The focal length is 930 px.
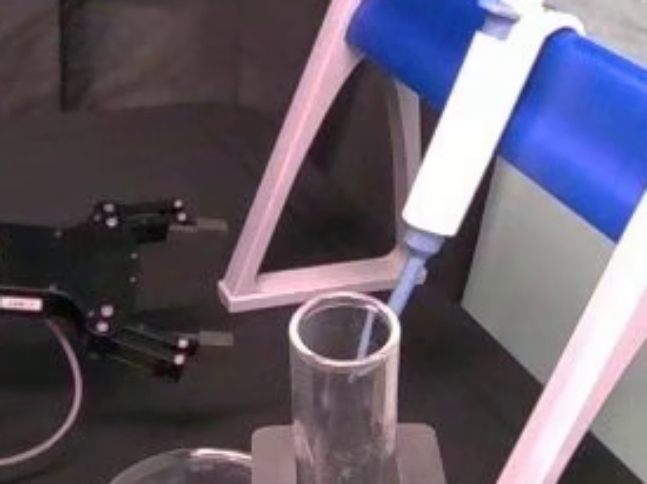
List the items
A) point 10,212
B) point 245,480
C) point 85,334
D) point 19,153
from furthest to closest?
1. point 19,153
2. point 10,212
3. point 85,334
4. point 245,480

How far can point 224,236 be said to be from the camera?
2.451 feet

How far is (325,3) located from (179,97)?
0.182 metres

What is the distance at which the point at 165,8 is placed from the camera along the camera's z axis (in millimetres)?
903

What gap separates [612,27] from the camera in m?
0.919

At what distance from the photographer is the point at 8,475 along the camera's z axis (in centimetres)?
50.8

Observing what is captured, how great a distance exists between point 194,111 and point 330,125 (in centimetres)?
17.4

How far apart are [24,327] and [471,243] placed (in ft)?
2.187

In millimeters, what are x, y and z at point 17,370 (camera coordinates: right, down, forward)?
(-191, 79, 576)

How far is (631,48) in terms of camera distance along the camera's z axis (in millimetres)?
905

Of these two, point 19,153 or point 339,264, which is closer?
point 339,264

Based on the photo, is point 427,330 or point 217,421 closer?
point 217,421

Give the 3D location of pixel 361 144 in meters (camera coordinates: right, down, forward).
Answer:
(0.043, -0.115, 1.077)

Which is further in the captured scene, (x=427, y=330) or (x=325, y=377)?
(x=427, y=330)

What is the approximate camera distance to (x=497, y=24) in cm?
42.7

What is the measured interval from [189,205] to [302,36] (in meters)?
0.272

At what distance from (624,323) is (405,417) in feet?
0.798

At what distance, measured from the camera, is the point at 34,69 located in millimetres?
877

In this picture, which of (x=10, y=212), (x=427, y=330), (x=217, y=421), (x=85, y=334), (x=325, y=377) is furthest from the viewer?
(x=10, y=212)

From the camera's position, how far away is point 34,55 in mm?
867

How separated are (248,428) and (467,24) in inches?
10.65

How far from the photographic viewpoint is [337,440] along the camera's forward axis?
0.139 m

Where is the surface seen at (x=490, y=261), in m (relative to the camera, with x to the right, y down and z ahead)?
(0.204, 0.023, 1.159)
